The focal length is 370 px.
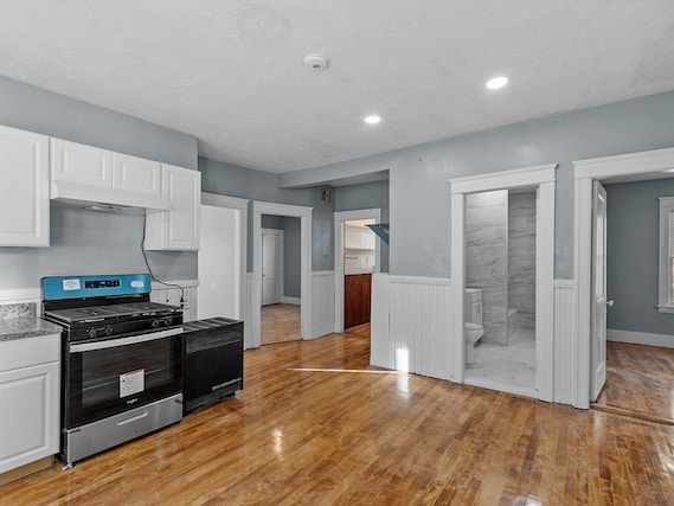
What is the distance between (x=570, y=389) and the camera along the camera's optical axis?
3181 mm

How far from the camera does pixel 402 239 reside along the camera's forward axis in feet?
13.9

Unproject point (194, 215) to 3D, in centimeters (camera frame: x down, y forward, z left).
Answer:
(-35, 345, 132)

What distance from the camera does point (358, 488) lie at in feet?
6.93

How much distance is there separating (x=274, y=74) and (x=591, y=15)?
1.86 meters

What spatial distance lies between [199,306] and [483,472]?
2912 mm

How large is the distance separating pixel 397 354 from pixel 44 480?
3185mm

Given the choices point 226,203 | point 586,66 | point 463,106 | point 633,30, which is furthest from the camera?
point 226,203

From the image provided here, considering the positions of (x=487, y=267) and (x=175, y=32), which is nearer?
(x=175, y=32)

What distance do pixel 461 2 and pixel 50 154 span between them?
272cm

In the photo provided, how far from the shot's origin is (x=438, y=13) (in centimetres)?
189

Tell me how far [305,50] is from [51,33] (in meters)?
1.42

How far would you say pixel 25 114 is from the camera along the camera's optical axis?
2.67 metres

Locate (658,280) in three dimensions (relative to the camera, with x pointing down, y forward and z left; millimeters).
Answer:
(395, 5267, -4632)

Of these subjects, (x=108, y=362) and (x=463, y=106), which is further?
(x=463, y=106)

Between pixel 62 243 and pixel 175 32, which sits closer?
pixel 175 32

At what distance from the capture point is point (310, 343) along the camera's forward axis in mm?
5555

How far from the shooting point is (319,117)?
131 inches

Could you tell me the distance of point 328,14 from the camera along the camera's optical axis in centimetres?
190

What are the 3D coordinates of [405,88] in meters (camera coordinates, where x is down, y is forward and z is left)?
(-1.23, 2.74, -0.51)

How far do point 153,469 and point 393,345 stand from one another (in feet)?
8.88

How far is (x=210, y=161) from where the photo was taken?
15.3 ft

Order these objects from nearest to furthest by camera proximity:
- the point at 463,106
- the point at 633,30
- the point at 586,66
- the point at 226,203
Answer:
the point at 633,30 < the point at 586,66 < the point at 463,106 < the point at 226,203
